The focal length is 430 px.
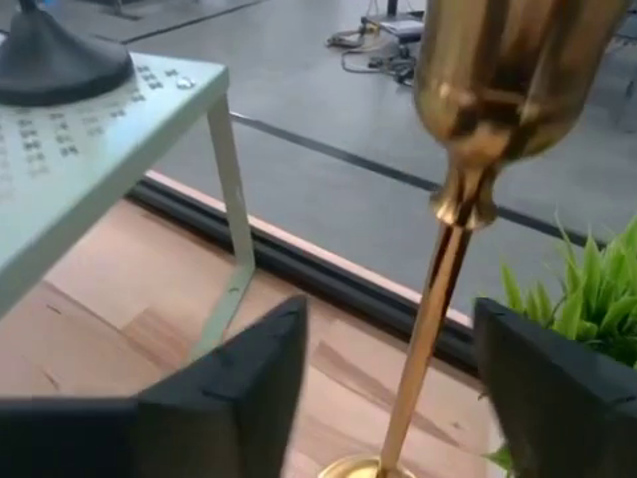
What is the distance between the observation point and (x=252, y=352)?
0.074 meters

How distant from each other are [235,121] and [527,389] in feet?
7.804

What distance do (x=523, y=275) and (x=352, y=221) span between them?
2.226 ft

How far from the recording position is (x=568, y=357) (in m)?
0.069

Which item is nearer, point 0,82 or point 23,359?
point 0,82

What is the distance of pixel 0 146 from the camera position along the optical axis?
0.577 ft

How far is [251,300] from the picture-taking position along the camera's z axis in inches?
12.42

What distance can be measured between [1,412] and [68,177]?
14.5cm

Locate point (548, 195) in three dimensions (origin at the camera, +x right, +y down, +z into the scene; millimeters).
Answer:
(1056, -198, 1893)

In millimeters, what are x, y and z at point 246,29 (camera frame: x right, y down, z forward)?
(-559, -1634, 3404)

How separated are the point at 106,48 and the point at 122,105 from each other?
4.4 centimetres

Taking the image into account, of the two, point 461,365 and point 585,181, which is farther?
point 585,181

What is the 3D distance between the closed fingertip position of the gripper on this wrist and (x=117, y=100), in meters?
0.170

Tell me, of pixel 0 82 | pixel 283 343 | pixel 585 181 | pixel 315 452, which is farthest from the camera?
pixel 585 181

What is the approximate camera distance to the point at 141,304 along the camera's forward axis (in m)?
0.313

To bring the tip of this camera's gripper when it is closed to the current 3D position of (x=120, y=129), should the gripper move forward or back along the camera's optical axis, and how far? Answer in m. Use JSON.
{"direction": "forward", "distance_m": 0.079}

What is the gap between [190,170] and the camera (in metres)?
1.964

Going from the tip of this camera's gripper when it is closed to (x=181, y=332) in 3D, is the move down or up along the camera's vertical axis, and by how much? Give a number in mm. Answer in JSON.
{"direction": "down", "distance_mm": 44}

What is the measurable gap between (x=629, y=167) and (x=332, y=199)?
156.7cm

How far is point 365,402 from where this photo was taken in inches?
10.10

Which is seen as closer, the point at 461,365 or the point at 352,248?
the point at 461,365

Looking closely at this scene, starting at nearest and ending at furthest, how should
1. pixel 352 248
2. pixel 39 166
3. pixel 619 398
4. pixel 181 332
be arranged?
pixel 619 398, pixel 39 166, pixel 181 332, pixel 352 248

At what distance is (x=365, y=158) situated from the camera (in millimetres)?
2078

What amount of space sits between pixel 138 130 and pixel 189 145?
6.748 ft

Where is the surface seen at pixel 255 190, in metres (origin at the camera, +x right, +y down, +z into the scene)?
(-0.265, -0.207, 1.865)

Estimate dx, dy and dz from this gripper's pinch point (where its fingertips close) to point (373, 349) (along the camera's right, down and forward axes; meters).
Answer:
(0.018, 0.055, 0.176)

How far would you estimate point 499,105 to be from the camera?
0.064 metres
